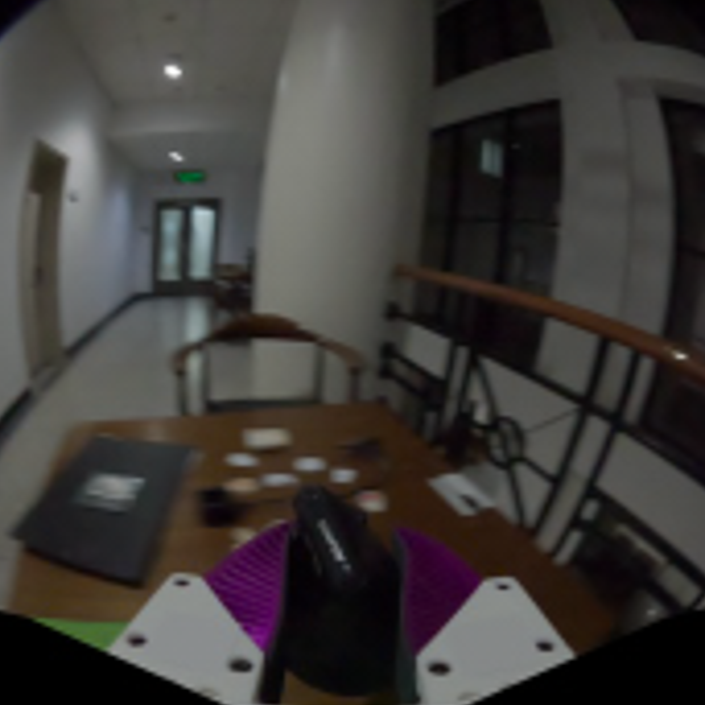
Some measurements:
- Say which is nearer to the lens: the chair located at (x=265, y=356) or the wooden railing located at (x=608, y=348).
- The wooden railing
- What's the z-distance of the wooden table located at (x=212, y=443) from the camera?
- Approximately 0.59 m
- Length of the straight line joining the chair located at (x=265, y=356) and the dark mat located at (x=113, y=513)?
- Approximately 1.54 m
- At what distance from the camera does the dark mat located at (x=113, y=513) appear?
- Approximately 0.36 m
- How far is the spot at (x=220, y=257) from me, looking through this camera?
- Approximately 6.52 m
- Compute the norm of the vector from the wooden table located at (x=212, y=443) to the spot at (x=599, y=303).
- Approximately 3.52 m
